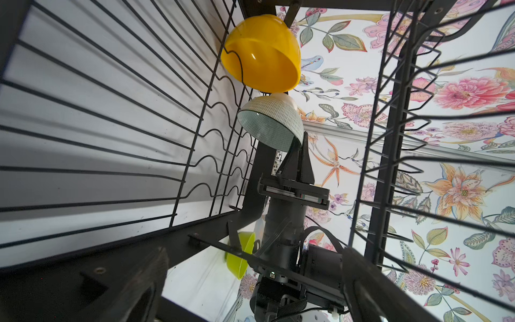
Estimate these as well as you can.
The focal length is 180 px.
### Which way should the camera pan to bring the dish rack located at [40, 274] to the centre of the view, right or left?
left

### Which way should the camera pan to bring the dish rack located at [40, 274] to the centre of the view, left or right?
left

